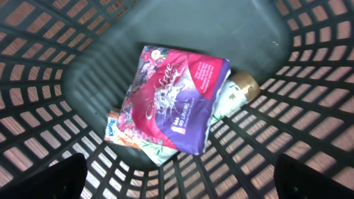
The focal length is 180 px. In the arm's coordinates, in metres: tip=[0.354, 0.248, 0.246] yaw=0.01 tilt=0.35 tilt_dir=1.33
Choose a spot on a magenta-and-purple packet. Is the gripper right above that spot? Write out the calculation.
Magenta-and-purple packet: at (174, 99)
Going straight down, the gripper lands at: (167, 114)
Error right in the image ≈ 0.008 m
Error up in the image ≈ 0.019 m
Image right, in the arm's axes = (cos(yaw), sin(yaw)) = (cos(0.01), sin(0.01)) = (1.000, 0.010)
Image up, in the arm's axes = (-sin(yaw), cos(yaw)) = (-0.010, 1.000)
Move = error right × image right + error up × image up = 0.008 × (1.000, 0.010) + 0.019 × (-0.010, 1.000) = (0.008, 0.019) m
Target = tip + move = (0.354, 0.248) + (0.008, 0.019) = (0.362, 0.267) m
Length of the move = √(0.008² + 0.019²) = 0.021 m
Lined up (within 0.02 m)? 0.021 ≥ 0.02, so no
